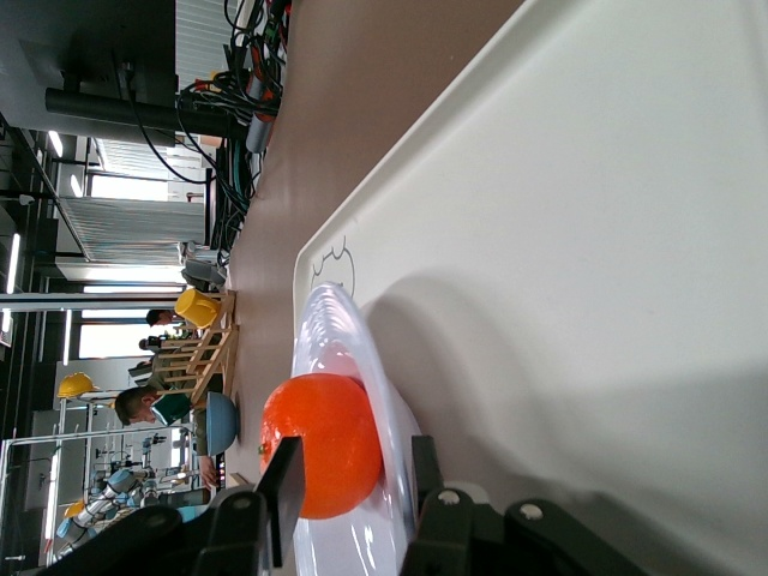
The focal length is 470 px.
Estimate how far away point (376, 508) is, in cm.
23.3
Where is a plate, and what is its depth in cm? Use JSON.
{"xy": [364, 540], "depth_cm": 25.6}
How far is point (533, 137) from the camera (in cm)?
15.2
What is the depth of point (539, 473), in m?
0.15
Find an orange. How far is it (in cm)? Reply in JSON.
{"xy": [324, 408], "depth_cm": 20.1}
